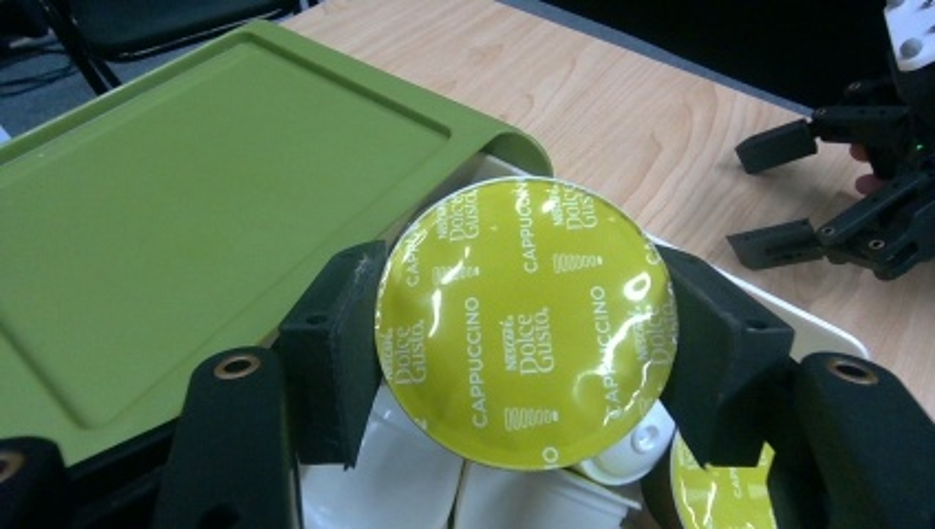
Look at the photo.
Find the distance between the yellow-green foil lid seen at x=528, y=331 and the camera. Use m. It's roughly 0.073 m from the lens.
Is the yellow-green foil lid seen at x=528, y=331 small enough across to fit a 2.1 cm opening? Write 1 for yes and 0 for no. 0
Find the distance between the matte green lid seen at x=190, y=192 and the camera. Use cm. It's about 14.1 cm away.
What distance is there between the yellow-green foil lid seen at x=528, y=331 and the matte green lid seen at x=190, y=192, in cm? Best guess: 11.8 cm.
